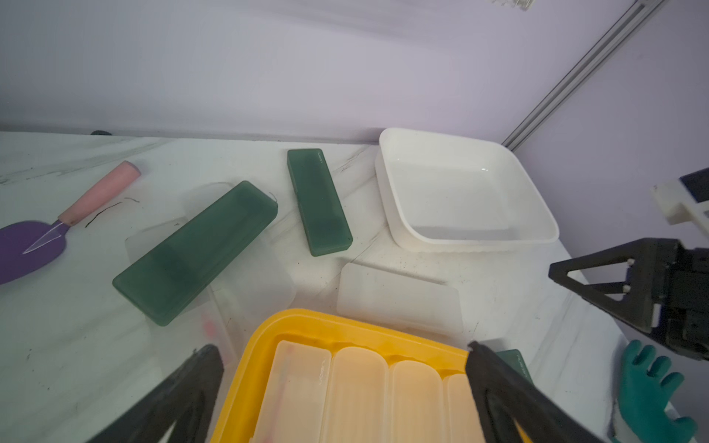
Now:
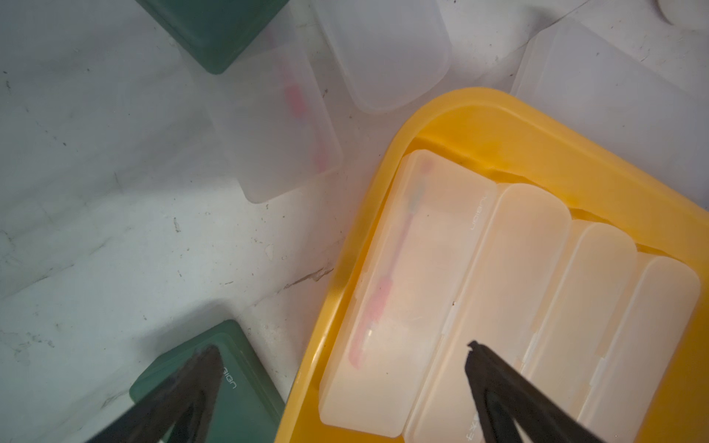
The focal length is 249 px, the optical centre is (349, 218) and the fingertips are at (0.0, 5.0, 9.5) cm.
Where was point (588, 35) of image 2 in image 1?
[361, 267]
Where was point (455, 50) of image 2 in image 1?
[300, 284]
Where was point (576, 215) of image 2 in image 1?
[390, 359]
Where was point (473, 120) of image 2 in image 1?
[298, 321]
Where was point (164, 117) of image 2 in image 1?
[125, 356]
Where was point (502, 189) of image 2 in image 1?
[334, 353]
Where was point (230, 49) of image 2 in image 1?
[173, 314]
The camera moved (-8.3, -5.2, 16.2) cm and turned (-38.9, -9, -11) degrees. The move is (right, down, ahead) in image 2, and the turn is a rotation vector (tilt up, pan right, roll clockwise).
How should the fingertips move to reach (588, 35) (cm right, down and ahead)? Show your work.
In image 1: (361, 267)
Lens distortion: small
Corrected for the turn = (361, 267) rotated by (38.9, 9, 11) degrees = (413, 93)
Parallax in x = 413 - 588 = -175 px
Pixels from centre = 413 - 349 = 64 px
Depth = (focal length * move right - pixels from centre * move ahead) / parallax = (249 * (-8.3) - 64 * 16.2) / (-175) = (-2066.7 - 1036.8) / (-175) = -3103.5 / (-175) = 17.7 cm
Right of the camera ≈ 17.1 cm
Down from the camera ≈ -12.1 cm
Offset = (right, down, depth) - fingertips = (17.1, -12.1, 17.7) - (0.0, 5.0, 9.5) = (17.1, -17.1, 8.2) cm
If I closed now, would that point be between the fingertips? no
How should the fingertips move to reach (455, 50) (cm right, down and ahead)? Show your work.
In image 1: (300, 284)
Lens distortion: small
Corrected for the turn = (300, 284) rotated by (38.9, 9, 11) degrees = (344, 100)
Parallax in x = 344 - 455 = -111 px
Pixels from centre = 344 - 349 = -5 px
Depth = (focal length * move right - pixels from centre * move ahead) / parallax = (249 * (-8.3) - (-5) * 16.2) / (-111) = (-2066.7 - (-81)) / (-111) = -1985.7 / (-111) = 17.9 cm
Right of the camera ≈ 7.7 cm
Down from the camera ≈ -11.3 cm
Offset = (right, down, depth) - fingertips = (7.7, -11.3, 17.9) - (0.0, 5.0, 9.5) = (7.7, -16.3, 8.4) cm
If I closed now, would that point be between the fingertips? no
